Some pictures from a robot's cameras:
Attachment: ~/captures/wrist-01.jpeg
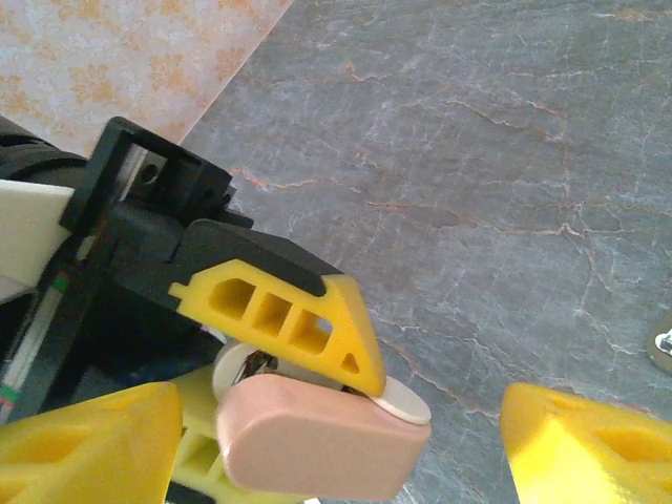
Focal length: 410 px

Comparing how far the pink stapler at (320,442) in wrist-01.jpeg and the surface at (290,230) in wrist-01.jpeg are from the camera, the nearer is the pink stapler at (320,442) in wrist-01.jpeg.
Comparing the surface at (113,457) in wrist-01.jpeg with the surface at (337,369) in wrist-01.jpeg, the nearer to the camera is the surface at (113,457) in wrist-01.jpeg.
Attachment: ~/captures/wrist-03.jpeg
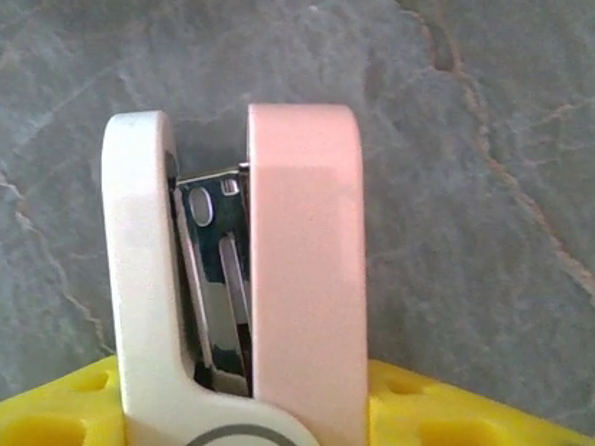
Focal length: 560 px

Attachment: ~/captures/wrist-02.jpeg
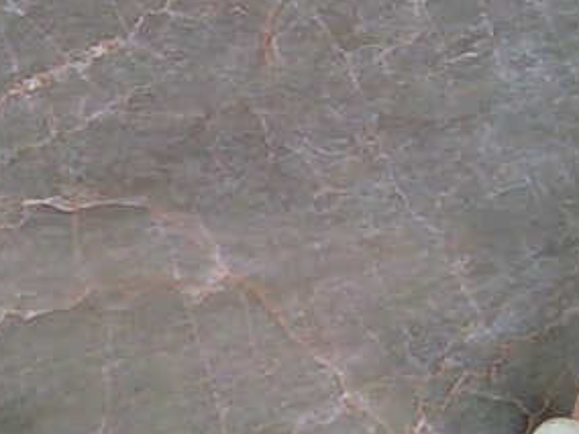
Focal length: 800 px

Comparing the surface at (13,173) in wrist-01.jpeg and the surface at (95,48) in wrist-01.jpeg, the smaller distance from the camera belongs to the surface at (13,173) in wrist-01.jpeg.
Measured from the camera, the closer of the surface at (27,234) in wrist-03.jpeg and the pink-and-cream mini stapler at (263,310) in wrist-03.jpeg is the pink-and-cream mini stapler at (263,310) in wrist-03.jpeg.
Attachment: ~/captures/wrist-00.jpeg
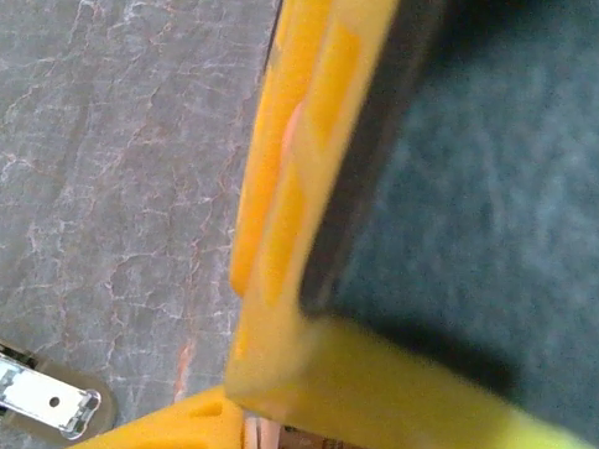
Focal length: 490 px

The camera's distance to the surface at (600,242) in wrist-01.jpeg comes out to 24.2 centimetres.
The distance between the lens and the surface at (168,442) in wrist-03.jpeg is 7.2 centimetres.
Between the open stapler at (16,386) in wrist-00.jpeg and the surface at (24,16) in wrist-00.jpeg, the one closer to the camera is the open stapler at (16,386) in wrist-00.jpeg.
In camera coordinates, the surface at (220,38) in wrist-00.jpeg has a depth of 31.3 centimetres.
